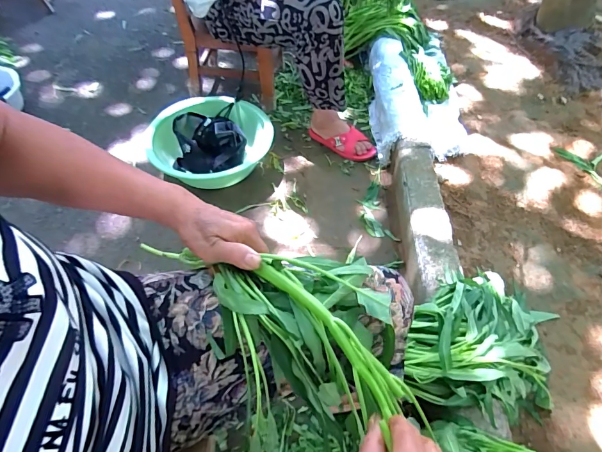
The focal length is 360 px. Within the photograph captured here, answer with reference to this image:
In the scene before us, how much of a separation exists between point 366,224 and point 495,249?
0.333 m

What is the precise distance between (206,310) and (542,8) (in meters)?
1.718

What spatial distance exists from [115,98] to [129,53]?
29.7 centimetres

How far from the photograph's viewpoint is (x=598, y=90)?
1.256 metres

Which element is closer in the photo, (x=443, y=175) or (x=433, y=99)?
(x=443, y=175)

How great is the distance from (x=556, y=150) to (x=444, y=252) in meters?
0.685

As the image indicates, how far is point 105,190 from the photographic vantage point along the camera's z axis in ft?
1.210

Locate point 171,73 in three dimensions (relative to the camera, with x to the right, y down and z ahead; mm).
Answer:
(-498, -598, 1385)

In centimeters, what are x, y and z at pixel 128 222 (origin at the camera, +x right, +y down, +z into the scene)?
(-45.2, -1.4, 98.3)

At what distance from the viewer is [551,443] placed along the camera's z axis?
67.7 centimetres

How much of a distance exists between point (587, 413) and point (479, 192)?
56.6 cm

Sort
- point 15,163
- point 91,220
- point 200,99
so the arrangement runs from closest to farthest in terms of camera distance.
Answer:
point 15,163
point 91,220
point 200,99

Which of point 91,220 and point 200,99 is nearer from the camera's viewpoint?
point 91,220

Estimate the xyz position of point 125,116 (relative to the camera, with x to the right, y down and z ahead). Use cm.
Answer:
(-58.9, -37.6, 122.8)

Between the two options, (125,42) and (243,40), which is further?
(125,42)

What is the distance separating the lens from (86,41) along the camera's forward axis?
1.525 metres

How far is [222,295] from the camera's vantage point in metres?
0.354

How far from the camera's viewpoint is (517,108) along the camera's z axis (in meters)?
1.229

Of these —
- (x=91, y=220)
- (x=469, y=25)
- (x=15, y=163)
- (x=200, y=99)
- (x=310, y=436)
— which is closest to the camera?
(x=15, y=163)

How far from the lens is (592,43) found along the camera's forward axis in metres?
1.336

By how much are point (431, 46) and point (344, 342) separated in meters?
1.446

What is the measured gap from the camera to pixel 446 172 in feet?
3.449

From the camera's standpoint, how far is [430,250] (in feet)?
2.581
